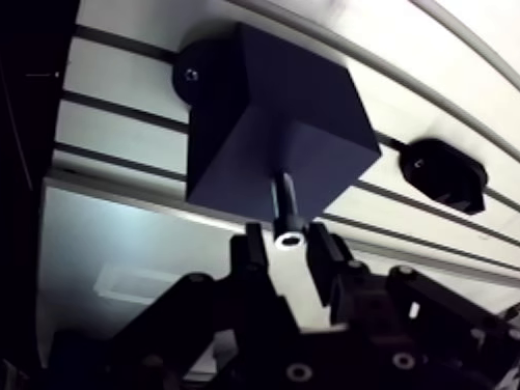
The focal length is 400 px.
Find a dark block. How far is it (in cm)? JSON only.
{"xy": [278, 116], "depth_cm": 16.3}
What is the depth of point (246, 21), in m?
0.198
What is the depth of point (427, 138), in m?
0.266
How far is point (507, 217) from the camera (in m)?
0.360
